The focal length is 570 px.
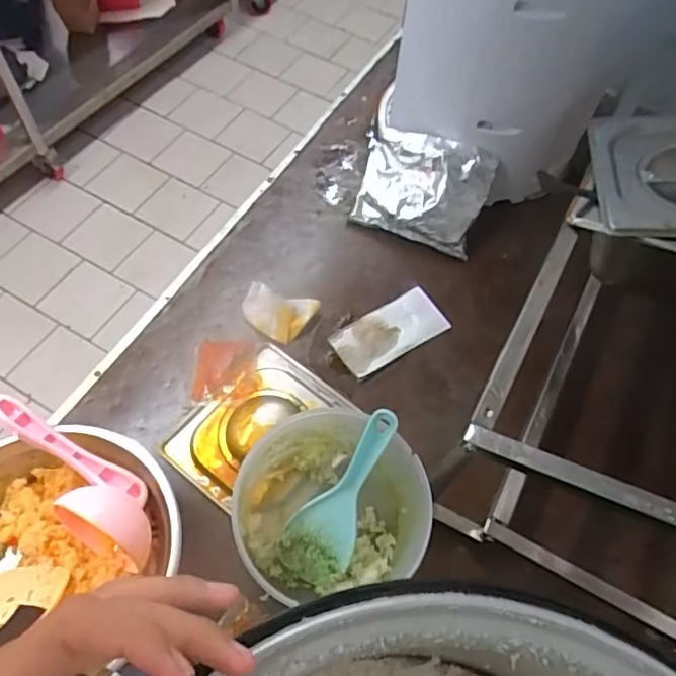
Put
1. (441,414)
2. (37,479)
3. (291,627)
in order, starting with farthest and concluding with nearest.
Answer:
1. (441,414)
2. (37,479)
3. (291,627)

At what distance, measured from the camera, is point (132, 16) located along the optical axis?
183.5 centimetres

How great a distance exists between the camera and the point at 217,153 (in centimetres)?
181.0

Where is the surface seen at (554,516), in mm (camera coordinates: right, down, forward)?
(230, 190, 607)

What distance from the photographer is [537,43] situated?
0.61 meters

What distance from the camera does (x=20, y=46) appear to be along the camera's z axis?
5.438 feet

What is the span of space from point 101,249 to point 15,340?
0.34 metres

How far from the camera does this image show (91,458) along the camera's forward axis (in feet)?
1.77

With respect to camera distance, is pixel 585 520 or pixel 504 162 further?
pixel 504 162

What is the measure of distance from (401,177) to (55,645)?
66.1 cm

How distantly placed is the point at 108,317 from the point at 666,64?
136.2 cm

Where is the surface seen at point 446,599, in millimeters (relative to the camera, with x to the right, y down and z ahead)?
(50, 121, 264)

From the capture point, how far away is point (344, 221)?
2.581 ft

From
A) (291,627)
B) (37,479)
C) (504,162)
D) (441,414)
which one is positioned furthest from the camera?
(504,162)

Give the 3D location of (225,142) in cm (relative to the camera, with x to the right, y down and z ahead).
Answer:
(-35.9, -62.4, 181.6)

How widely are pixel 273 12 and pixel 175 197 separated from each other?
0.94 m

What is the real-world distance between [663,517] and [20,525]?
1.796 feet

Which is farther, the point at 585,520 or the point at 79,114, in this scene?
the point at 79,114

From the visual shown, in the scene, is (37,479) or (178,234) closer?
(37,479)

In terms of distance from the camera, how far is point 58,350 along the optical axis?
4.811 feet

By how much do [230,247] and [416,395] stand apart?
31.5 cm

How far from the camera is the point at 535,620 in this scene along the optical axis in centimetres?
26.0

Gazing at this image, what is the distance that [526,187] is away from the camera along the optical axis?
31.43 inches
